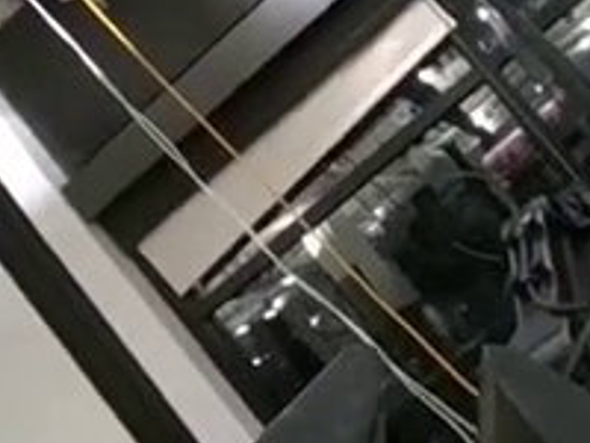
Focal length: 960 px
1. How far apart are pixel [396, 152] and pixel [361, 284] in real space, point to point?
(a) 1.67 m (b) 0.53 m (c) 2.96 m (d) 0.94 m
b
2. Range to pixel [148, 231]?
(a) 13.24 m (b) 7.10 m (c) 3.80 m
c
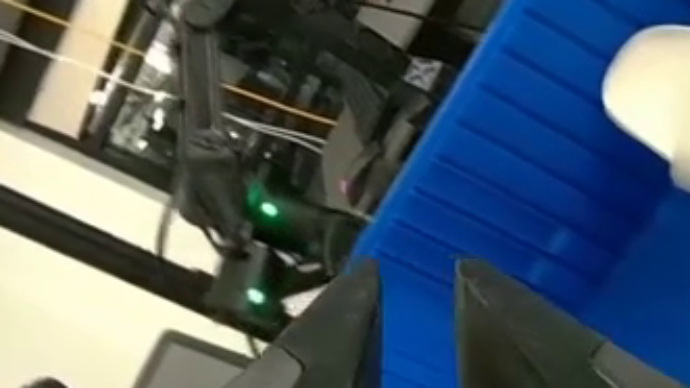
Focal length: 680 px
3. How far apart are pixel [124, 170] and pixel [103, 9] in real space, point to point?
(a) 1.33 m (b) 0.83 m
b
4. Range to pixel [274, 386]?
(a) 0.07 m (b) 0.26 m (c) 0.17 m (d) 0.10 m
a
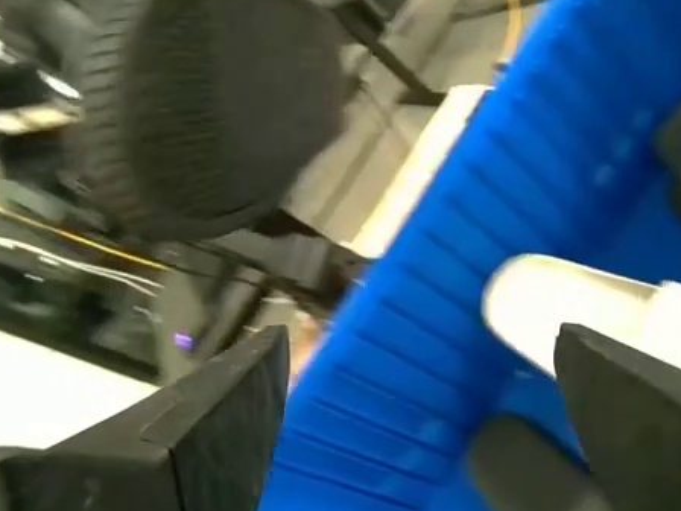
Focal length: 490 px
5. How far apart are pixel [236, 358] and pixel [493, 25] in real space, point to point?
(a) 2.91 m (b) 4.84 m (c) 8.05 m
a
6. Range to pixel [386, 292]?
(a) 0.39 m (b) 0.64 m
a
